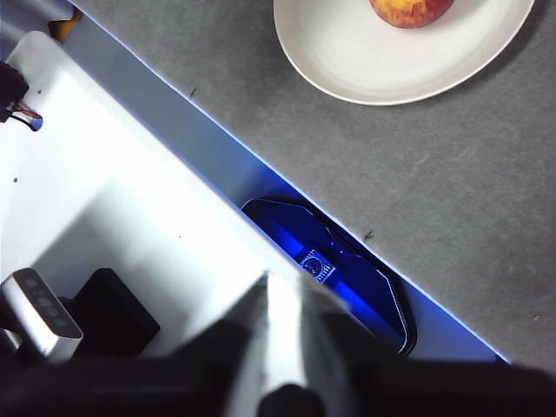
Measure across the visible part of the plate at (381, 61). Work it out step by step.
Physical span ≈ 16.5 cm
Edges: (284, 52), (500, 52)
Apparent span = 500 − 284 = 216 px
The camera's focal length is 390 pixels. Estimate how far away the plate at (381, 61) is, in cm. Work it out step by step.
Distance = focal length × physical span / apparent span = 390 × 16.5 / 216 = 29.8 cm
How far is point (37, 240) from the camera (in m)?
0.432
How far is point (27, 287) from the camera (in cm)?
31.0
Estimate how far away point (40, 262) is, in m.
0.427
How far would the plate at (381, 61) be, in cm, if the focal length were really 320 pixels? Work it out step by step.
Distance = focal length × physical span / apparent span = 320 × 16.5 / 216 = 24.4 cm
